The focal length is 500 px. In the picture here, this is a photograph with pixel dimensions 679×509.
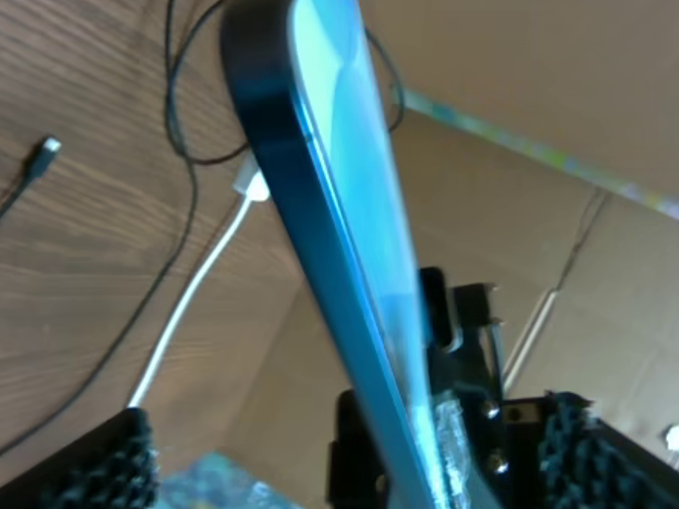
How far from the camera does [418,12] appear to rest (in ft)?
2.318

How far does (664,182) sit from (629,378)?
1.135 ft

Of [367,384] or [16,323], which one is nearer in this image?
[367,384]

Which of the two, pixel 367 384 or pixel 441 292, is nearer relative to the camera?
pixel 367 384

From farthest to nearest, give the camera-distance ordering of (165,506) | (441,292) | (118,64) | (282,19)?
(165,506) > (118,64) > (441,292) > (282,19)

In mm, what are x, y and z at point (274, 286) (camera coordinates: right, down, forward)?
(-115, 57, 880)

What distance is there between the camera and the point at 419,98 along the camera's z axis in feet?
3.273

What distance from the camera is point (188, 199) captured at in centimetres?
52.5

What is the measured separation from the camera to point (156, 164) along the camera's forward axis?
1.494ft

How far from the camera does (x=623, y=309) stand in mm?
897

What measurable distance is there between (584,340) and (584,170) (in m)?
0.313

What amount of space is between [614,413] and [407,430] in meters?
0.949

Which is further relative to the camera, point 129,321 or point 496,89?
point 496,89

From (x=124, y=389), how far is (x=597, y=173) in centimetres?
85.3

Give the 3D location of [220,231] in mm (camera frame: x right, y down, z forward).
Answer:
(-147, -28, 616)

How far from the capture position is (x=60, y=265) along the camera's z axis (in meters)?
0.404

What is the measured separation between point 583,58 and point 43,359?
68.5cm

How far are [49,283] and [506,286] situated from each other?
77.3cm

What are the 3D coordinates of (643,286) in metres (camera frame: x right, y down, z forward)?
(0.549, 0.058, 0.896)

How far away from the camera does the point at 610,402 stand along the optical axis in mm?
880

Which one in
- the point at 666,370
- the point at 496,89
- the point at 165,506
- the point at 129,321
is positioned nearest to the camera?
the point at 129,321

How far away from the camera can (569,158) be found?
904 millimetres

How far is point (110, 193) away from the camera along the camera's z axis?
419mm
